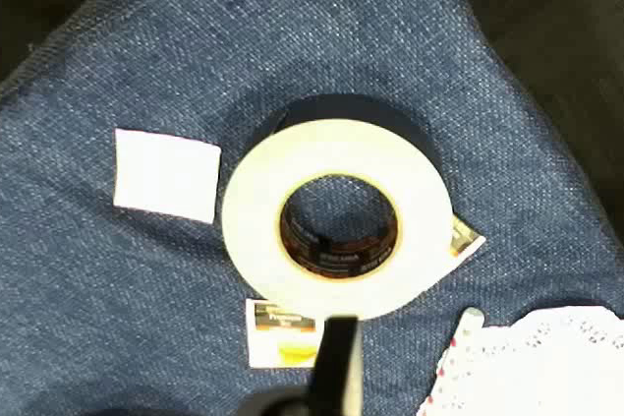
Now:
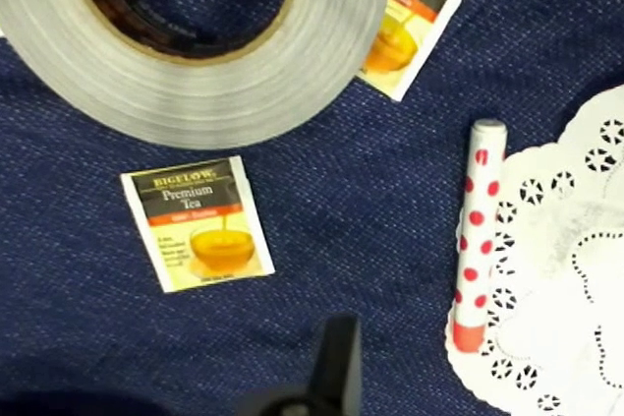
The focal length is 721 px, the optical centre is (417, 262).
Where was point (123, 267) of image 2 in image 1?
[229, 347]
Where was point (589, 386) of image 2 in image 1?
out of view
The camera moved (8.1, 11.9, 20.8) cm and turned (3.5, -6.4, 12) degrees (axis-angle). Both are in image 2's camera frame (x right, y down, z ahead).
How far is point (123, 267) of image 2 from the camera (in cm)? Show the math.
In image 1: (229, 347)
Lens distortion: small
With the camera's turn undone = (229, 347) rotated by (-3.5, 6.4, -12) degrees = (337, 418)
Disparity in x = 337 - 123 = 214 px
Pixels from centre = 337 - 417 = -80 px
Depth = (focal length × move right - pixels from centre × move ahead) / disparity = (721 × 8.1 - (-80) × 20.8) / 214 = (5840.1 - (-1664)) / 214 = 7504.1 / 214 = 35.1 cm
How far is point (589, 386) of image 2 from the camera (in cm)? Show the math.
In image 1: out of view, so can't triangulate
Depth ≈ 41.7 cm
